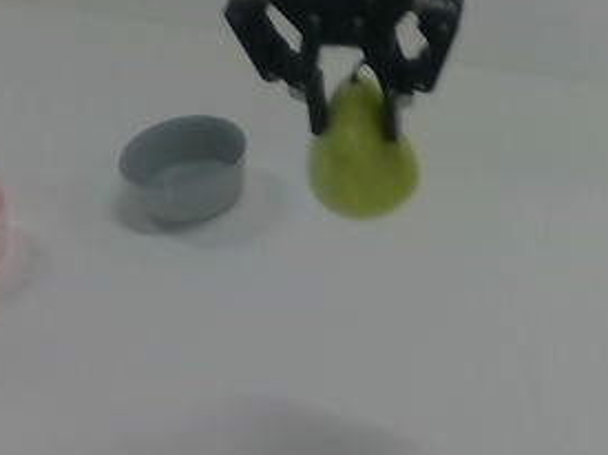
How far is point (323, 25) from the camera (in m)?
0.77
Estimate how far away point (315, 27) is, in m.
0.76
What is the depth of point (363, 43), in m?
0.77
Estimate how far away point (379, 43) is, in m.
0.76
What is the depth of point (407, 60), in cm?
79.6
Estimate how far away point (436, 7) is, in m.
0.75
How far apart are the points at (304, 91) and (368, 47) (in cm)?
6.2
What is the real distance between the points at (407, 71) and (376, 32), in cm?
4.0
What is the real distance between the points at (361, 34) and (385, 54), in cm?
2.1
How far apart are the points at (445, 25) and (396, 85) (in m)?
0.06
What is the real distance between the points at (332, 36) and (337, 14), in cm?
1.7
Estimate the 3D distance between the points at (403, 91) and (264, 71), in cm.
8.4
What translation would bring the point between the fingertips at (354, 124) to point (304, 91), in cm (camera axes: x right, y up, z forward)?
-3.1, 2.0, -2.6
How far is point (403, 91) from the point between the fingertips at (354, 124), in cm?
5.1
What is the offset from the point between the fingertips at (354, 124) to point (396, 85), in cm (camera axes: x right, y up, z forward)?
2.4, 2.4, -4.7
